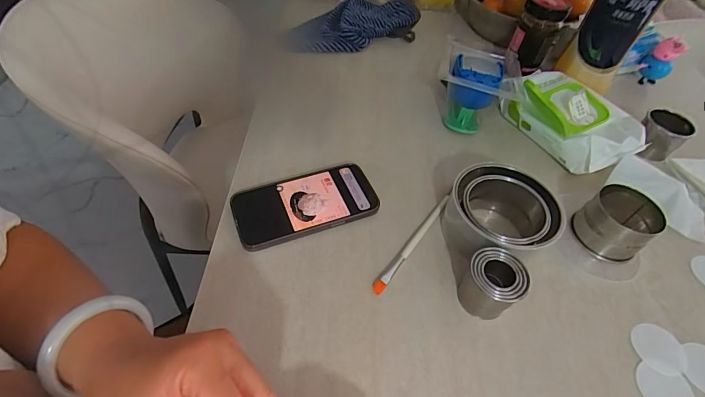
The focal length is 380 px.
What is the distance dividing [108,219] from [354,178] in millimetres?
1273

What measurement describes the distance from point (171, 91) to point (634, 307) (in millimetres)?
972

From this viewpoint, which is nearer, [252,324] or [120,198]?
[252,324]

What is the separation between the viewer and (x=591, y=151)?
1.596ft

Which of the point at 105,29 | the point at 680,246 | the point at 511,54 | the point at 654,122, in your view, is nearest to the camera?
the point at 680,246

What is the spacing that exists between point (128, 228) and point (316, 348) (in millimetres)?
1298

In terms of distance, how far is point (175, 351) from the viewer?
0.225 m

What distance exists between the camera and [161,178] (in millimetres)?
589

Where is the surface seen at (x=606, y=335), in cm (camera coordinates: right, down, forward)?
(24.9, 13.5, 37.8)

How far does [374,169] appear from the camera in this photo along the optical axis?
0.491 metres

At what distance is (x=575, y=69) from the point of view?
58.1 cm

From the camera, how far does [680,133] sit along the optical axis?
1.733 ft

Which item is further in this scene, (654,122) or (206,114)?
(206,114)

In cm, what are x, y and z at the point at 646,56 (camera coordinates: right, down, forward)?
(50.2, -24.2, 66.6)

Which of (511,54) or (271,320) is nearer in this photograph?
(271,320)

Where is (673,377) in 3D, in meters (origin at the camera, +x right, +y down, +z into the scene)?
(0.297, 0.166, 0.357)

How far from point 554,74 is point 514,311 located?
0.378 m

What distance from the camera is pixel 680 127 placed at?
53.1cm

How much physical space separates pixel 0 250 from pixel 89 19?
72.5cm

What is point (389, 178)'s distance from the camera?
47.9cm

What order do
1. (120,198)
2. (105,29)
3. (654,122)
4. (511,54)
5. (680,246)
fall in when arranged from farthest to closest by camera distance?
1. (120,198)
2. (105,29)
3. (511,54)
4. (654,122)
5. (680,246)

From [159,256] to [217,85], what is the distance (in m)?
0.420

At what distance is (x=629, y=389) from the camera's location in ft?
1.134
